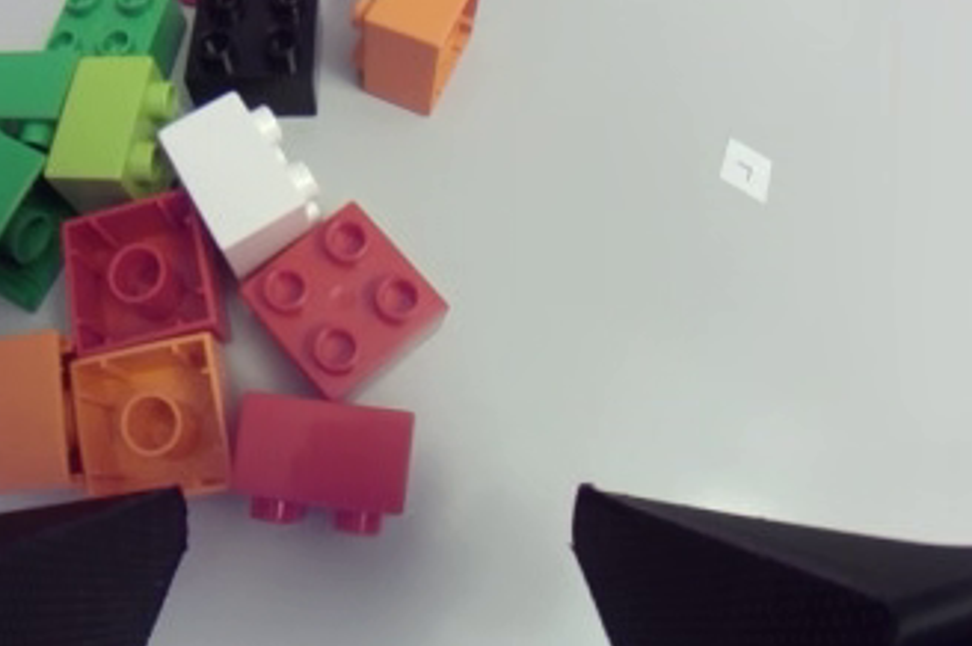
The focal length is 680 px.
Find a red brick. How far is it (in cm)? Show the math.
Pixel: (327, 460)
Edges: (233, 451), (406, 475)
Size in the image = √((406 − 233)² + (475 − 451)²) = 175 px
True size ≈ 3.2 cm
Depth = focal length × true size / size in the image = 680 × 3.2 / 175 = 12.4 cm
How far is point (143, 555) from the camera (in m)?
0.087
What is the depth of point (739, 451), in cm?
15.3
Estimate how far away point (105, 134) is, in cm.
13.2
